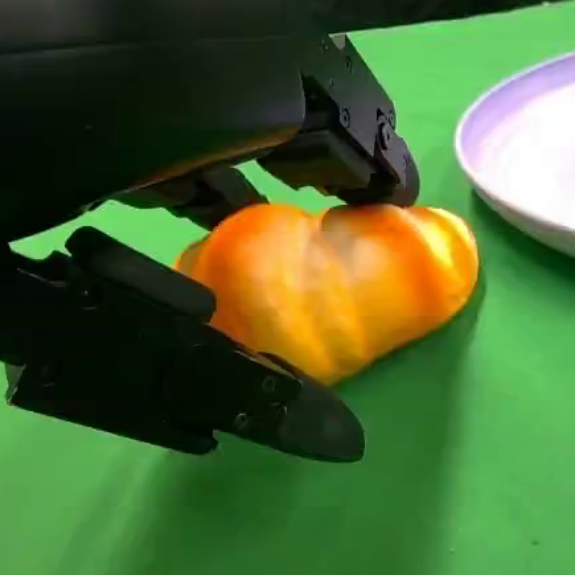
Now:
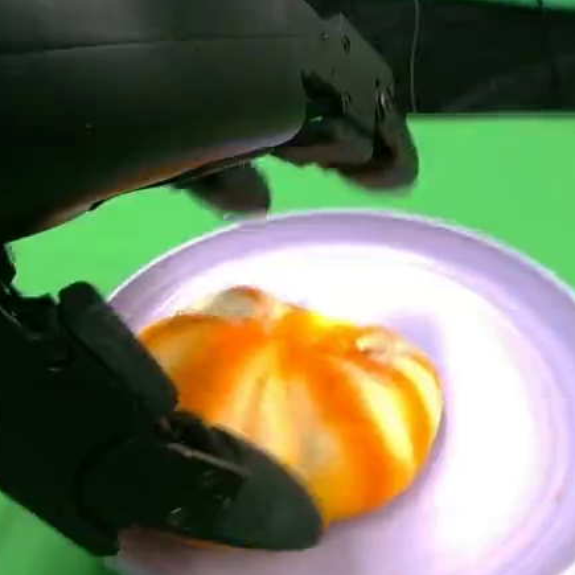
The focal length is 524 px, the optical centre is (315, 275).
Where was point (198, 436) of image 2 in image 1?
moved
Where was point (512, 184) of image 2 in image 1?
out of view
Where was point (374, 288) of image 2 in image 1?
out of view
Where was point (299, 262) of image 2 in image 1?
out of view
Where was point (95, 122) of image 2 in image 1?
on the gripper
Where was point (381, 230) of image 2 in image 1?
out of view
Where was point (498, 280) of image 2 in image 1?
out of view
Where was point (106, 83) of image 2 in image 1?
on the gripper
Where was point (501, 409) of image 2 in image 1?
out of view
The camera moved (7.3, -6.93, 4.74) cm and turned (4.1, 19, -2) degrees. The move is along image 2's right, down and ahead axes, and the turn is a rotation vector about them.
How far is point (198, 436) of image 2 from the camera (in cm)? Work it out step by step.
In image 1: it moved, so can't triangulate
Depth ≈ 10.3 cm
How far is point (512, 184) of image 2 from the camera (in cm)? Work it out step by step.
In image 1: out of view, so can't triangulate
Depth ≈ 36.6 cm
